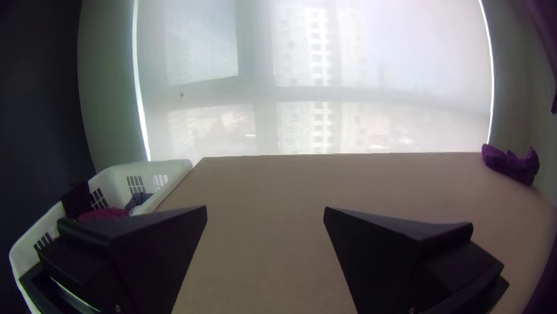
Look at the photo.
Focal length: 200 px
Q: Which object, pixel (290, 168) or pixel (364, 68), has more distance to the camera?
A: pixel (364, 68)
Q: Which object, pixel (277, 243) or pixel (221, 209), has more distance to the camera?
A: pixel (221, 209)
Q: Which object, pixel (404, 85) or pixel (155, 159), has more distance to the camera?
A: pixel (155, 159)
